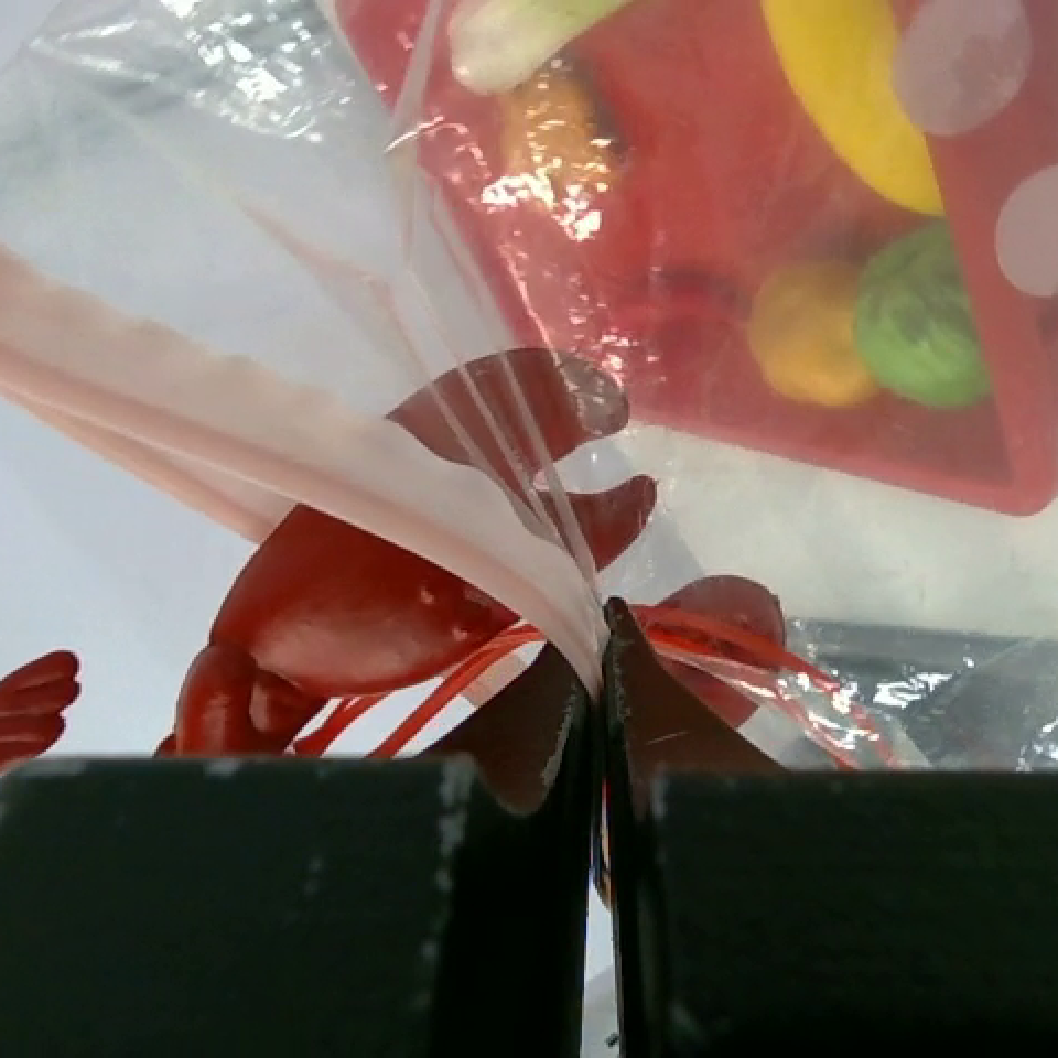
Would you mind estimating how wide the green fruit at 913,329 is? In cm, please. A rough figure will do. Use a full sentence.
To fit around the green fruit at 913,329, the fingers should spread 4 cm.
Give me the direct distance from the yellow fruit at 805,303 to the green fruit at 913,329. In cm, please. A rough figure will do. Use a full sentence.
The real-world distance between the yellow fruit at 805,303 and the green fruit at 913,329 is approximately 4 cm.
Longest side of the green fruit at 913,329 — how long? In cm, please. A rough figure will do. Use a full sentence.
At full length, the green fruit at 913,329 measures close to 6 cm.
